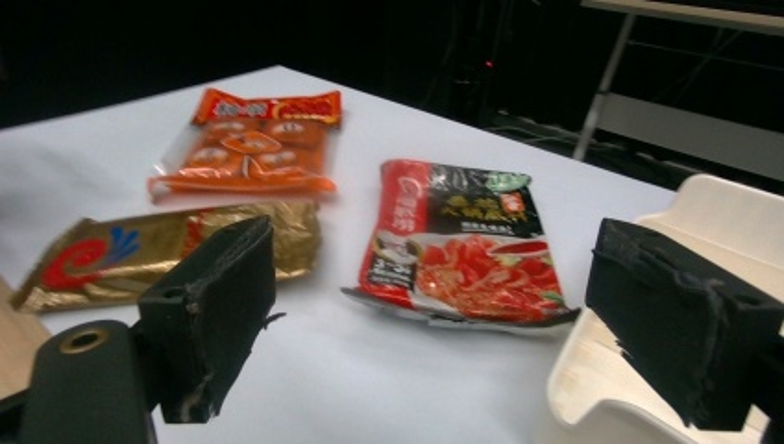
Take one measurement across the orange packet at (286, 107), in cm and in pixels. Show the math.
Real span ≈ 18.6 cm
Opposite edges: (198, 106), (341, 108)
Span in the image = √((341 − 198)² + (108 − 106)²) = 143 px
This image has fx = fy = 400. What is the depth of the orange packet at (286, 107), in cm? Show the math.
Distance from the camera = focal length × real span / span in the image = 400 × 18.6 / 143 = 52.0 cm
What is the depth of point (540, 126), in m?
2.234
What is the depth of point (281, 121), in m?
0.491
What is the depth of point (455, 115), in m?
1.886
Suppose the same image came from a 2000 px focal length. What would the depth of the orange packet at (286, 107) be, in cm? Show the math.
Distance from the camera = focal length × real span / span in the image = 2000 × 18.6 / 143 = 260.1 cm
